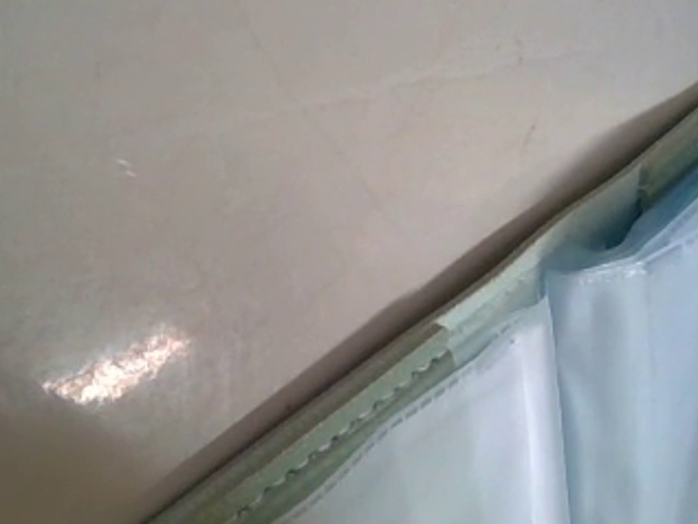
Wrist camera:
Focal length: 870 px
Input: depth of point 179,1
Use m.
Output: Approximately 0.067m.
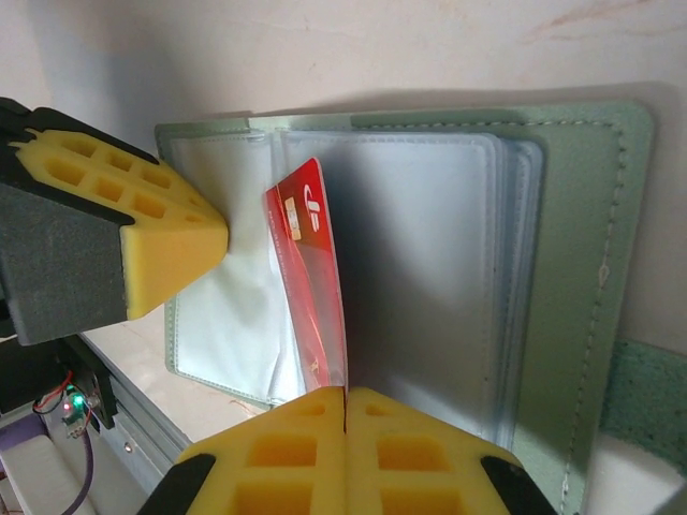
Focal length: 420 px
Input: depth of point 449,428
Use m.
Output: Approximately 0.072m.
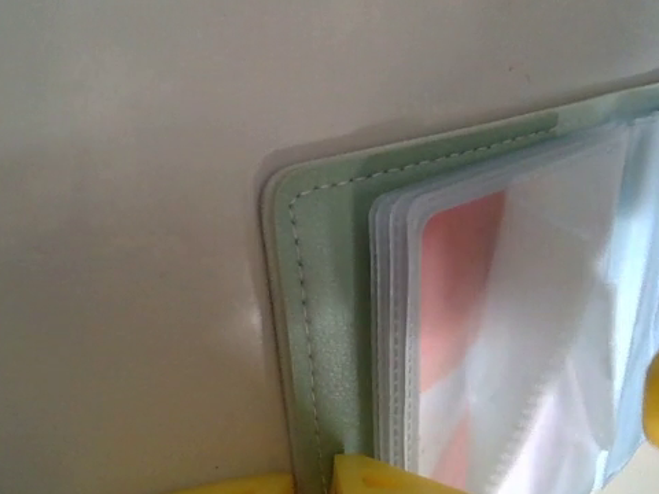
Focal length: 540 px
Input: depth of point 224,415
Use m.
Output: Approximately 0.069m.
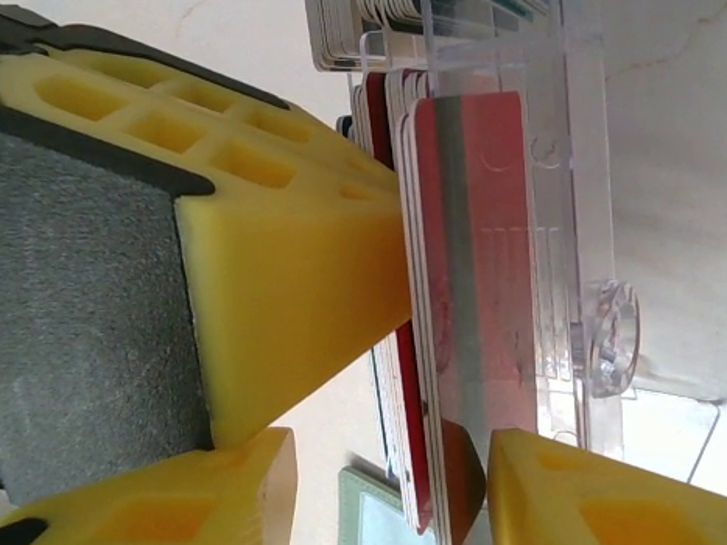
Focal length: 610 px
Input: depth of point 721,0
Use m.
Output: Approximately 0.142m.
